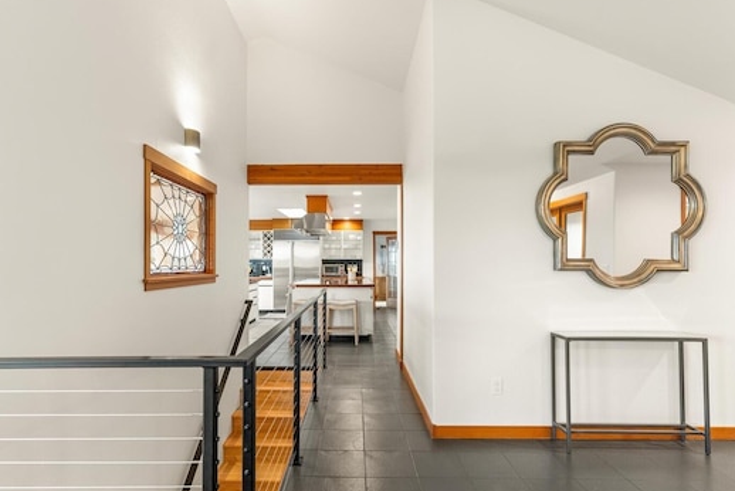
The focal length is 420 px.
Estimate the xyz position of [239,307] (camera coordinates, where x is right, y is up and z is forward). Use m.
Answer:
(-1.33, -0.64, 4.31)

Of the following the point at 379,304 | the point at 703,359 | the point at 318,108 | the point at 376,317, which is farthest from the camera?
the point at 379,304

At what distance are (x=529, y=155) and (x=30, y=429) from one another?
10.1ft

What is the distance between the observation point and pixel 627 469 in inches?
98.9

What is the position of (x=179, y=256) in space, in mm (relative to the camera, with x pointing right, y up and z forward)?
(-1367, -80, 3031)

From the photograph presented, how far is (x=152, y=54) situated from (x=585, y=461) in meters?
3.59

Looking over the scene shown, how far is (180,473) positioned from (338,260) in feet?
28.1

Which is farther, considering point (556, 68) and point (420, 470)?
point (556, 68)

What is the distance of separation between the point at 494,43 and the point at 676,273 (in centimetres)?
202

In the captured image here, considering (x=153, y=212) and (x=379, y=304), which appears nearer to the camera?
(x=153, y=212)

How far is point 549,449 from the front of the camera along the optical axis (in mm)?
2770

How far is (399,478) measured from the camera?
7.71 ft

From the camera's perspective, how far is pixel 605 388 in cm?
297

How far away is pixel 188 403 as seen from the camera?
2.90 meters

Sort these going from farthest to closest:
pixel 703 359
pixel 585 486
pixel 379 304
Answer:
1. pixel 379 304
2. pixel 703 359
3. pixel 585 486

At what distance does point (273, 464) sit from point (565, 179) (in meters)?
2.96

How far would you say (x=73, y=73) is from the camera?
1.79 m

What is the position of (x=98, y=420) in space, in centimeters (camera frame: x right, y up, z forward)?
(-126, -82, 191)

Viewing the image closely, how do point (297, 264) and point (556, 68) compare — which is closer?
point (556, 68)

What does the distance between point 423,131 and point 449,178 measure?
2.06 ft

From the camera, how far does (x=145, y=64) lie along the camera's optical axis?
2.45 metres

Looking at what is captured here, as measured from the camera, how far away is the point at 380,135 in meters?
4.88

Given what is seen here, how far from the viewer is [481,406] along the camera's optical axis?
2.94m
